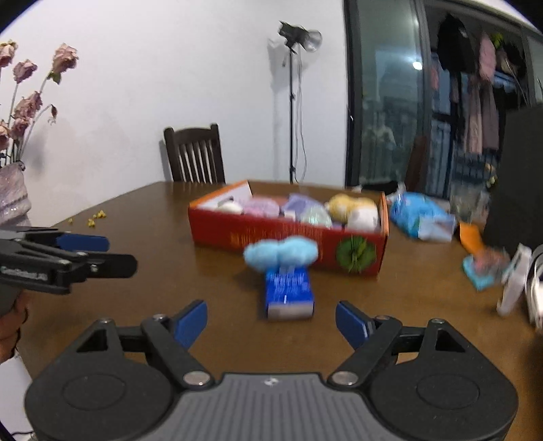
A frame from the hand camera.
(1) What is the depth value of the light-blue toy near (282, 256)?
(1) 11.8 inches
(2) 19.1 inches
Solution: (1) 11.8 inches
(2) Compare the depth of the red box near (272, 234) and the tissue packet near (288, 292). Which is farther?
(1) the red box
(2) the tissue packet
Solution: (1) the red box
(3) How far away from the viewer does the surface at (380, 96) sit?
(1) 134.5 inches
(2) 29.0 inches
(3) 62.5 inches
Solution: (3) 62.5 inches
